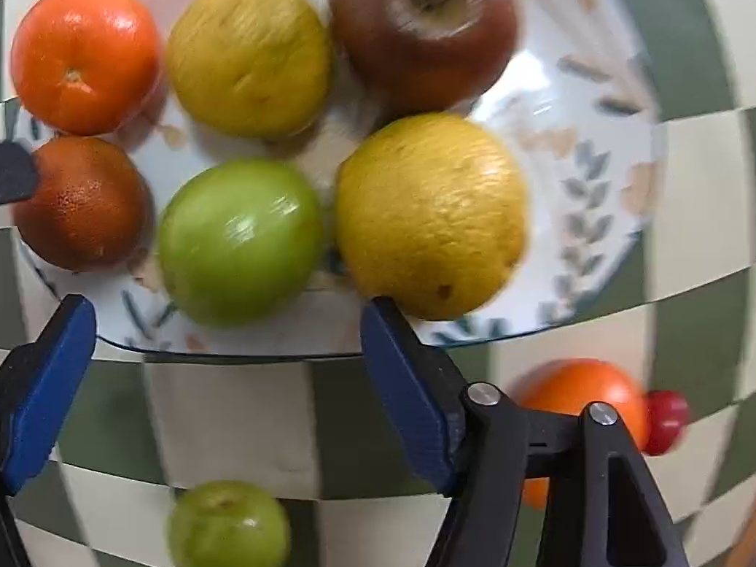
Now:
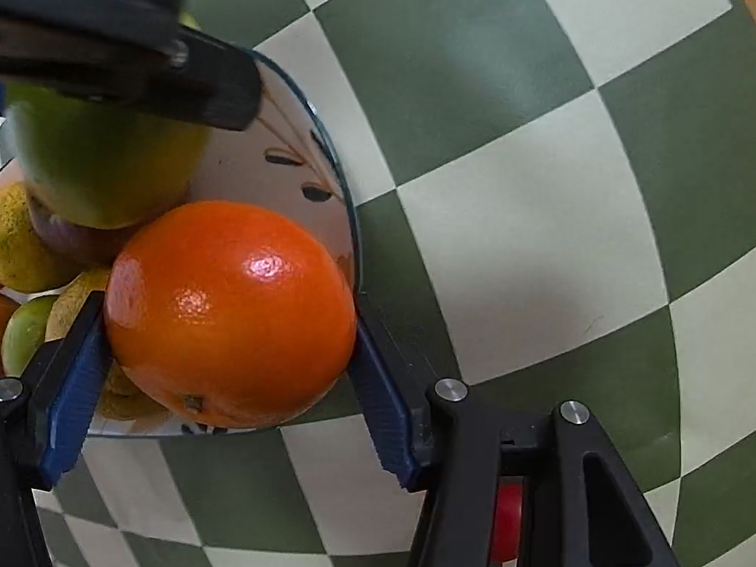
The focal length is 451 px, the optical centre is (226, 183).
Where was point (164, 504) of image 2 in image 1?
[263, 424]
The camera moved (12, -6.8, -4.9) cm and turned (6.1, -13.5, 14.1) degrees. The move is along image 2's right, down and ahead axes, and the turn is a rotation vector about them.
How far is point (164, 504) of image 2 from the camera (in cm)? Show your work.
Match in image 1: (263, 424)
Lens distortion: too large to triangulate
Depth by eye ≈ 20.7 cm
